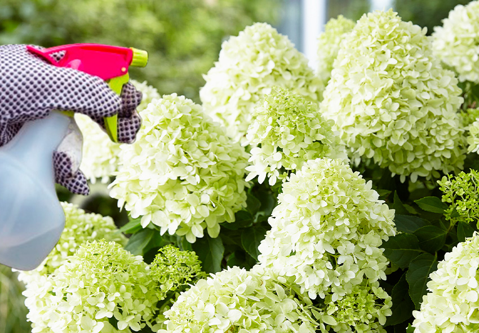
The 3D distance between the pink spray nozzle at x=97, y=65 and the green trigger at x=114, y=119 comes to 52 millimeters.
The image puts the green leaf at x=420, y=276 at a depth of 689 millimeters.
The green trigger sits 735 millimeters from the camera.
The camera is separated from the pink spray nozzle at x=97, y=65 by 716 millimeters.
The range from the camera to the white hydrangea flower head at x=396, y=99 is 760 millimeters.
